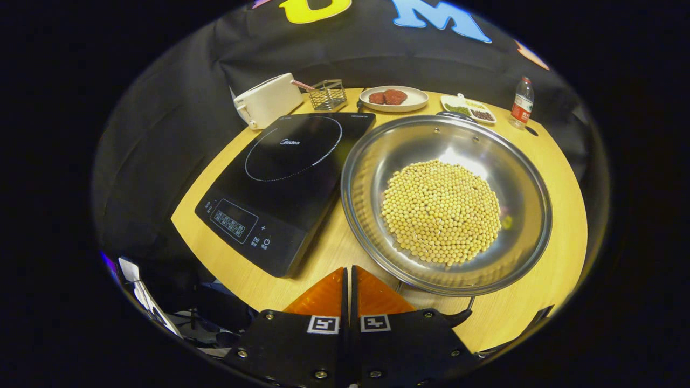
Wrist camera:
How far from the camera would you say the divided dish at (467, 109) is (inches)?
around 13.7 in
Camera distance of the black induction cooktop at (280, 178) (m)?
around 0.252 m
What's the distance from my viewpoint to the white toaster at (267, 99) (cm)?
around 39.8 cm
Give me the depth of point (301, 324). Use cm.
around 5.7 cm
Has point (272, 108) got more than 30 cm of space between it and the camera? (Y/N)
Y
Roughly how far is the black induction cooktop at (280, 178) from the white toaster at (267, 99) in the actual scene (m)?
around 0.357 m
